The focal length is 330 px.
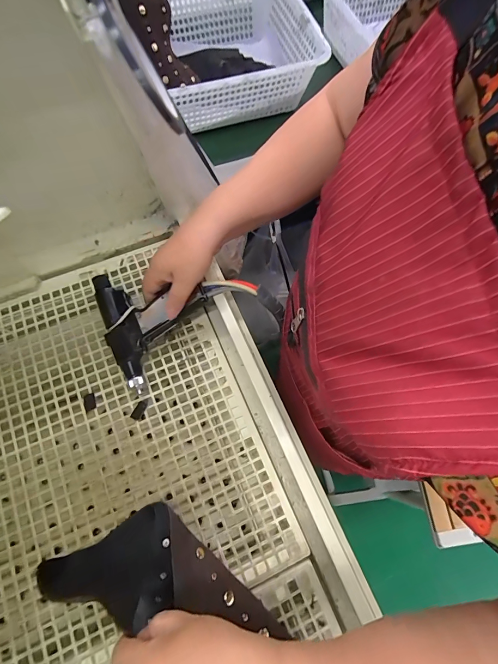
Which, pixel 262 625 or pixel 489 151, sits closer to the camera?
pixel 489 151

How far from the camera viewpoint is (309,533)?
0.367 meters

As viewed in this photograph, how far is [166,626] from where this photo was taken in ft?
0.743

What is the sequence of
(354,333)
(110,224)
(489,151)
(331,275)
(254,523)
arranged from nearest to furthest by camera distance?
(489,151), (354,333), (331,275), (254,523), (110,224)

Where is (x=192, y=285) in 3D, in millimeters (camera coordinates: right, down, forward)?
(-65, -53, 372)

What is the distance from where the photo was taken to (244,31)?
71.4 centimetres

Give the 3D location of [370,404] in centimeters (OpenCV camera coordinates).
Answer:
(7.8, 4.6, 20.8)

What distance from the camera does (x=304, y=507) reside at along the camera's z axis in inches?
14.79

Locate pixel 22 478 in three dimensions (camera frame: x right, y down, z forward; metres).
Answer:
(-0.255, 0.165, 0.366)

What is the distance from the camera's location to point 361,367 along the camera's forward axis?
0.220 metres

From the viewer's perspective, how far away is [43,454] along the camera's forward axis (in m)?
0.376

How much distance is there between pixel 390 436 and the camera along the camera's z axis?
0.630 feet

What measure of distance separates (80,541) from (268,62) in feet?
3.065

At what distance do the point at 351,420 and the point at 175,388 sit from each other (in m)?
0.249

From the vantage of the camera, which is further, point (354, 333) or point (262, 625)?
point (262, 625)

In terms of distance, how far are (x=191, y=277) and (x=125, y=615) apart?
0.332 metres

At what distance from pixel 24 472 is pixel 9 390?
0.100 m

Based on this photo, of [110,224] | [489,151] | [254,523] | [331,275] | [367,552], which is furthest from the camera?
[367,552]

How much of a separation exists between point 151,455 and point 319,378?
23.6cm

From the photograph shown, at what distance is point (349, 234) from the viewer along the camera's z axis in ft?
0.778

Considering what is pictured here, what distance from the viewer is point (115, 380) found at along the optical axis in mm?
409

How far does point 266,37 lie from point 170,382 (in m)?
0.804

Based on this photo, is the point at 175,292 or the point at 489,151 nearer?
the point at 489,151
